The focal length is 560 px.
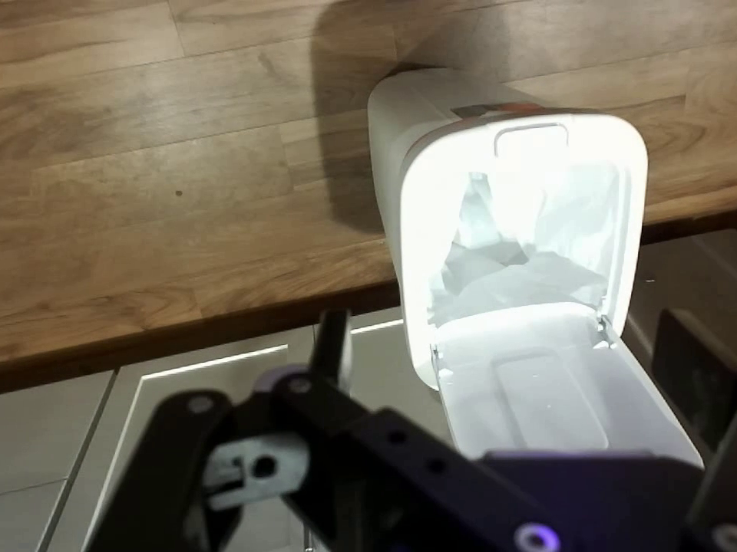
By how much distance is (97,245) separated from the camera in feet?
4.111

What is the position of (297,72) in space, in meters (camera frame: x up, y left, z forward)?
(0.406, 0.140, 1.133)

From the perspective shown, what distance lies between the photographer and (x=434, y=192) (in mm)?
654

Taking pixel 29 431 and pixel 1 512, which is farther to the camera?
pixel 29 431

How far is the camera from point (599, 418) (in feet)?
2.258

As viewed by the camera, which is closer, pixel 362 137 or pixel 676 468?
pixel 676 468

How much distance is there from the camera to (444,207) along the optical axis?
692mm

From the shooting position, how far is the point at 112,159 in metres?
1.171

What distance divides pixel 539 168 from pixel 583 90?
68.6 centimetres

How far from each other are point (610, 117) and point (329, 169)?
2.297 ft

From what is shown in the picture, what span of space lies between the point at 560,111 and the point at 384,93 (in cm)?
48.0

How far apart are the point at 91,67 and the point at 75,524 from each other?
2.623 ft

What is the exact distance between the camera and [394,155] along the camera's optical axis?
751mm

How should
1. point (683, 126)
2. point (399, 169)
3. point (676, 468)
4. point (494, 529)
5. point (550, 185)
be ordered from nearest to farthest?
point (494, 529) < point (676, 468) < point (399, 169) < point (550, 185) < point (683, 126)

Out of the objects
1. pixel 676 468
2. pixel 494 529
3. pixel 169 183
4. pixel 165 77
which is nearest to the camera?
pixel 494 529

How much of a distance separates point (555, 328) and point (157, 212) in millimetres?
866

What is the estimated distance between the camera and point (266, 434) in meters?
0.113

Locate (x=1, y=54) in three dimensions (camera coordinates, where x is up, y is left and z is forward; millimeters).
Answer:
(401, 660, 1058)

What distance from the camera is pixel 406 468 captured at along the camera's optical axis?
0.276 feet

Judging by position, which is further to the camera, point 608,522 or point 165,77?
point 165,77

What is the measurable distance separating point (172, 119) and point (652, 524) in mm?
1204

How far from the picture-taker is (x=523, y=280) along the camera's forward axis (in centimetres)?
89.5

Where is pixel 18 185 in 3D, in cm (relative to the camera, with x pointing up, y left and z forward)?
(18.2, 69.8, 117.0)
